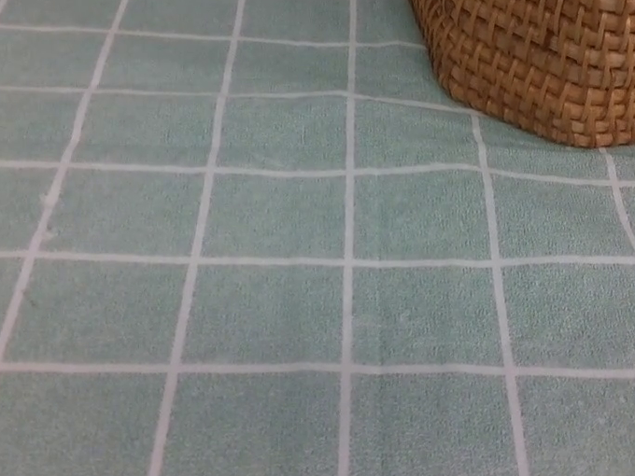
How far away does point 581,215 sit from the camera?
28.2 cm

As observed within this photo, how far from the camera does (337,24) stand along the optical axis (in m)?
0.356

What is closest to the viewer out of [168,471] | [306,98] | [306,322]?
[168,471]

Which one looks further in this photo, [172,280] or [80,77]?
[80,77]

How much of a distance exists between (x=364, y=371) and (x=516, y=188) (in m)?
0.094

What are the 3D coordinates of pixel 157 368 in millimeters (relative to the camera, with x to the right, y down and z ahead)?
(-43, 36, 239)

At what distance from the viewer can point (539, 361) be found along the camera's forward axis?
241 mm

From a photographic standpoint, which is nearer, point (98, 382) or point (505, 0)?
point (98, 382)

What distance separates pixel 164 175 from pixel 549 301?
5.29 inches

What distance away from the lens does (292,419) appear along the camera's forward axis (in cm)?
22.8

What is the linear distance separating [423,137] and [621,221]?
7.7 centimetres

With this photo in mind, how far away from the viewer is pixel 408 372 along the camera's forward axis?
0.238 meters

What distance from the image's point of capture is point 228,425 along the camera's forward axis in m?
0.228

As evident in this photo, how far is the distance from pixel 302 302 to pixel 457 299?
47mm

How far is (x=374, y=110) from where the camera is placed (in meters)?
0.317

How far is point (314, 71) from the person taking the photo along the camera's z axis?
0.333m

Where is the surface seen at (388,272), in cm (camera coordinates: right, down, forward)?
(2.2, 1.1, 26.3)

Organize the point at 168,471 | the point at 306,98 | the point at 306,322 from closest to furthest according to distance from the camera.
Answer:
the point at 168,471 < the point at 306,322 < the point at 306,98

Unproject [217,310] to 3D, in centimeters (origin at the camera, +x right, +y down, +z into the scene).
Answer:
(-2.9, 2.1, 25.3)

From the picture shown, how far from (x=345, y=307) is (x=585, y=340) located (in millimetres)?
72

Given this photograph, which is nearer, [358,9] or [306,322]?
[306,322]

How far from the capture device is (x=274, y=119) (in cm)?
31.3

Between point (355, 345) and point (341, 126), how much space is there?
0.320 ft
